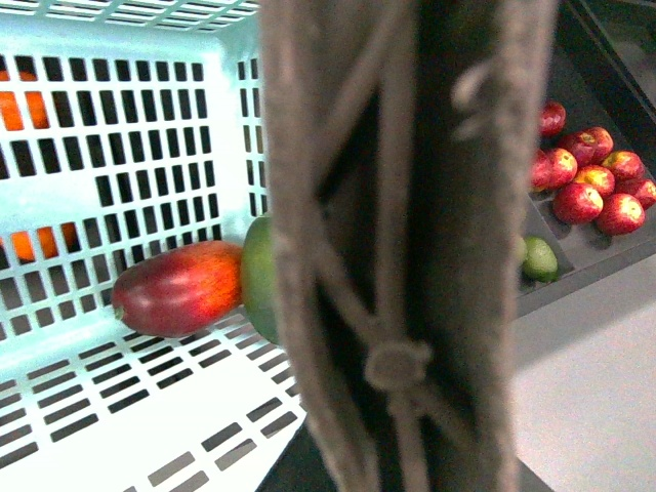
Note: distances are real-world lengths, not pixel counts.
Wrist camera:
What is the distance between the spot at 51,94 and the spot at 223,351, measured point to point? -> 193 millimetres
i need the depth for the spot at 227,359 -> 271 millimetres
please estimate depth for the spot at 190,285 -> 265 millimetres
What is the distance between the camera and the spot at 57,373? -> 264 millimetres
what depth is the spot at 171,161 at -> 298 millimetres
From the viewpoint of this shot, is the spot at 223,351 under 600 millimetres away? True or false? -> true
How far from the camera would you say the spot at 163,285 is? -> 261 millimetres
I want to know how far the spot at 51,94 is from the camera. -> 247 millimetres
